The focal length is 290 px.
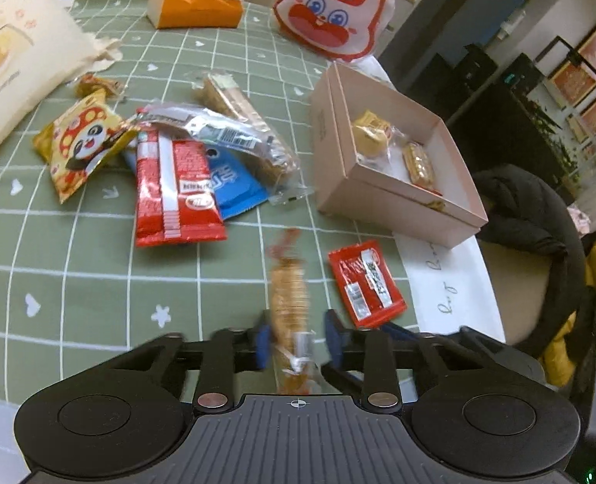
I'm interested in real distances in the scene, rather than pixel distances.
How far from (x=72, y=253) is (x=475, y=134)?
2.403 meters

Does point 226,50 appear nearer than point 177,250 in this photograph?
No

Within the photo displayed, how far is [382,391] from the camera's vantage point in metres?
0.062

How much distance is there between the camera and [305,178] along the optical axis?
285mm

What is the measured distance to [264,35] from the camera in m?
0.424

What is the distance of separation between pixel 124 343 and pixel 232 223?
0.123 meters

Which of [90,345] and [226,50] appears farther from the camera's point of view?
[226,50]

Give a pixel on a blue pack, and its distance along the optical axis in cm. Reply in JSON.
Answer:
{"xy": [233, 184], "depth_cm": 23.1}

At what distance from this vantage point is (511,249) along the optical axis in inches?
21.28

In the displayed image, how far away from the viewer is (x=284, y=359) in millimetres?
120

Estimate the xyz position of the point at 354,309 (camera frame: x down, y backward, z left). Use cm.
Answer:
(5.5, -22.7, -4.6)

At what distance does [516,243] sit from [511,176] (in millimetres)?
166

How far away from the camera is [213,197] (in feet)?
0.671

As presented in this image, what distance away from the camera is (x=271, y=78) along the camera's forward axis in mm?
354

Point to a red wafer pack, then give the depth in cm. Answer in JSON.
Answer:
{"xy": [173, 188], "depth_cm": 19.0}

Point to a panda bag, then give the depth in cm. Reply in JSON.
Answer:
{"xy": [79, 145], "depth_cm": 16.8}

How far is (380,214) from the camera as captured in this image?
10.84 inches

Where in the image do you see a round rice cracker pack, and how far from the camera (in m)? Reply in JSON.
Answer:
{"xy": [291, 300], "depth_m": 0.133}

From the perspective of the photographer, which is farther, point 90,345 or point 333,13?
point 333,13

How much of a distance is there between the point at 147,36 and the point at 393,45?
3.275 m

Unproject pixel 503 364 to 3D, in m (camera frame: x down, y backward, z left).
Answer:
(0.084, -0.148, -0.142)
